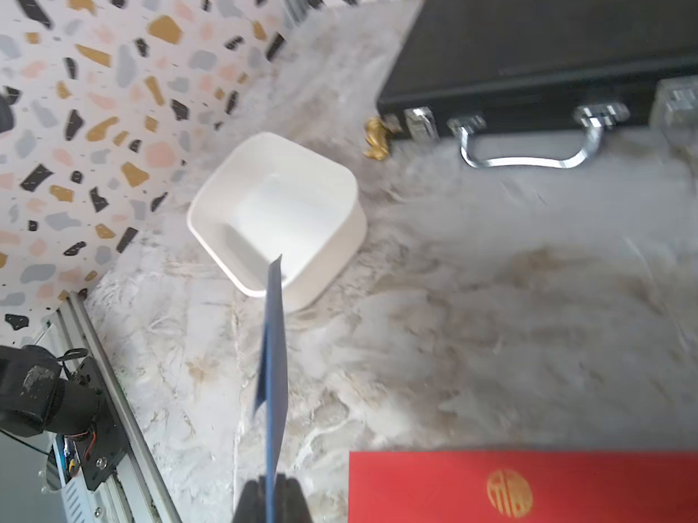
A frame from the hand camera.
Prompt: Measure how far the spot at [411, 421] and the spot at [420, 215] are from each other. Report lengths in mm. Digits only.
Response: 197

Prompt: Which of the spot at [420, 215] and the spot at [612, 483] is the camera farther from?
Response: spot at [420, 215]

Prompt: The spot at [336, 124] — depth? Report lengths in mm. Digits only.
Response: 570

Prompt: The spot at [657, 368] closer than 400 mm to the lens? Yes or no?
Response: Yes.

